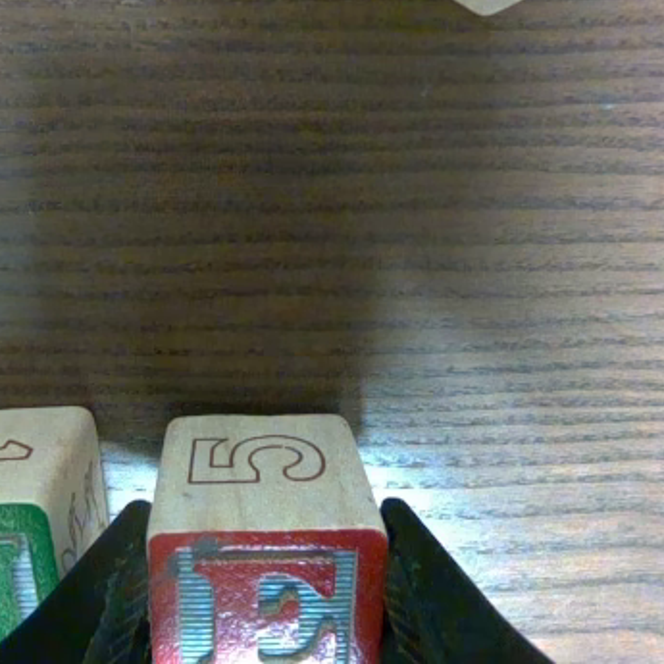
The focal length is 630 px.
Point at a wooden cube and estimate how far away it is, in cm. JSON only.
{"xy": [268, 539], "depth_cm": 7.7}
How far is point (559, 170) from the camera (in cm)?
9.9
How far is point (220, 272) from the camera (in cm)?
10.2
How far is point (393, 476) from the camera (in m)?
0.113
